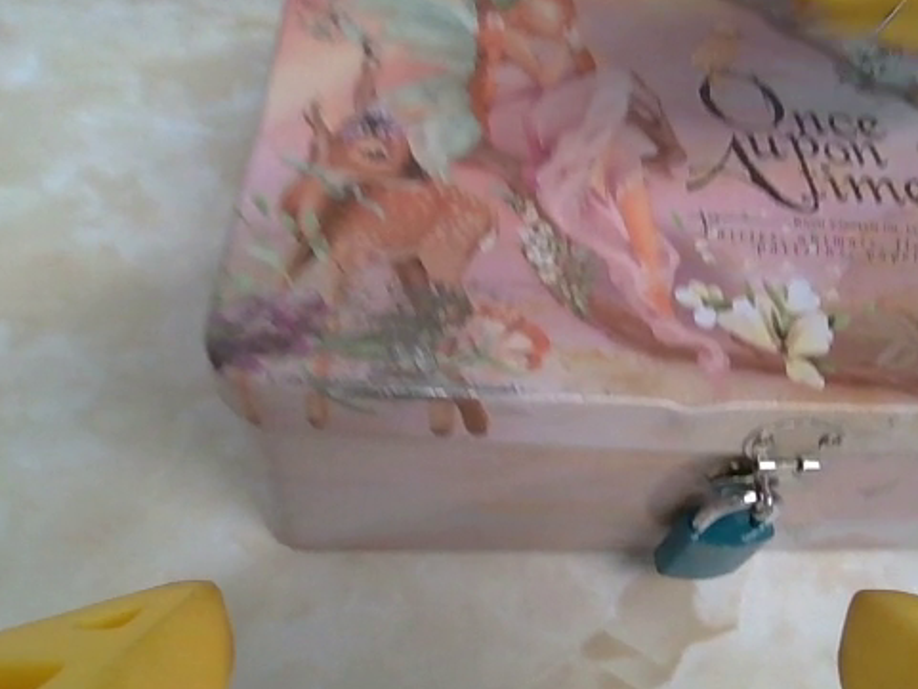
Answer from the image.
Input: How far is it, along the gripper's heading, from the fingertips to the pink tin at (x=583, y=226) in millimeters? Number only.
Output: 104
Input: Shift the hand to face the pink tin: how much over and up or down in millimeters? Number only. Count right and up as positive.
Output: 11, 20
